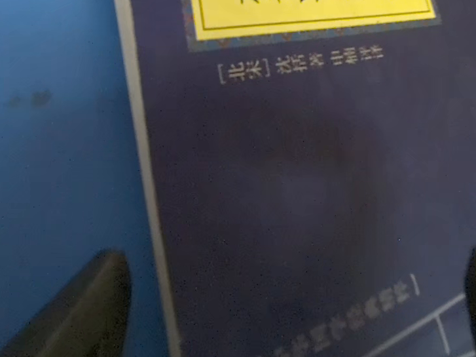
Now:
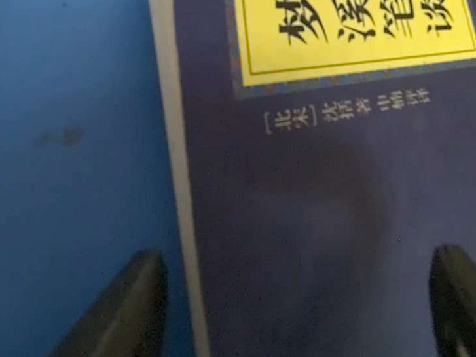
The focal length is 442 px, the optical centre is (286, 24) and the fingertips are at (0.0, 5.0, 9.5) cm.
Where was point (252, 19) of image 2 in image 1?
out of view
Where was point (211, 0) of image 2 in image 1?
out of view
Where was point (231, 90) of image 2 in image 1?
[184, 43]
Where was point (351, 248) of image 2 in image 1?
[308, 188]
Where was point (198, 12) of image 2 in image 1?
out of view
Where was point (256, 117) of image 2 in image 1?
[210, 68]
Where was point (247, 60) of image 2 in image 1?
[200, 17]
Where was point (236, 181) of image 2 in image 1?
[191, 127]
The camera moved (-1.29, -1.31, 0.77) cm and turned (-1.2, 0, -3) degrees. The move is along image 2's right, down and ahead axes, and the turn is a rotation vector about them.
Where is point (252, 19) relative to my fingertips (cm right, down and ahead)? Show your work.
Same point in image 1: out of view, so can't triangulate
Estimated depth ≈ 10.8 cm
Right of the camera = (x - centre x) * depth / focal length = (252 - 286) * 10.8 / 442 = -0.8 cm
Down from the camera = (y - centre y) * depth / focal length = (19 - 24) * 10.8 / 442 = -0.1 cm
Offset = (right, down, depth) - fingertips = (-0.8, -0.1, 10.8) - (0.0, 5.0, 9.5) = (-0.8, -5.1, 1.3) cm
Is that point where the fingertips would close? no
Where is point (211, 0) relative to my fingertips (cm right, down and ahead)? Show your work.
Same point in image 1: out of view, so can't triangulate
Estimated depth ≈ 10.4 cm
Right of the camera = (x - centre x) * depth / focal length = (211 - 286) * 10.4 / 442 = -1.8 cm
Down from the camera = (y - centre y) * depth / focal length = (0 - 24) * 10.4 / 442 = -0.6 cm
Offset = (right, down, depth) - fingertips = (-1.8, -0.6, 10.4) - (0.0, 5.0, 9.5) = (-1.8, -5.6, 0.9) cm
Is that point where the fingertips would close? no
